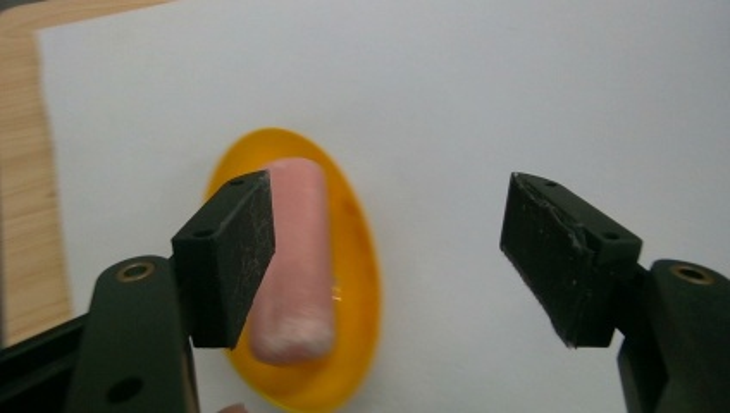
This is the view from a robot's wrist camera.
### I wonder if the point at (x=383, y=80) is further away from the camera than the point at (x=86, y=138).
Yes

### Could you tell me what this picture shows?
A black two-jawed gripper is held open over a white surface, near an oval yellow dish with a pink rounded bar in it.

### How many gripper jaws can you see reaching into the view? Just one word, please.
Two

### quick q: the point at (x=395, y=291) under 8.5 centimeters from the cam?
No

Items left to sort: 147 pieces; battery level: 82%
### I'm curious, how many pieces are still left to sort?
There are 147 pieces left to sort.

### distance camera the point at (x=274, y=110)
25.8 centimeters

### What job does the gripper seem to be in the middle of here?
Picking up or placing an item

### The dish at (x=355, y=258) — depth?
17.7 centimeters

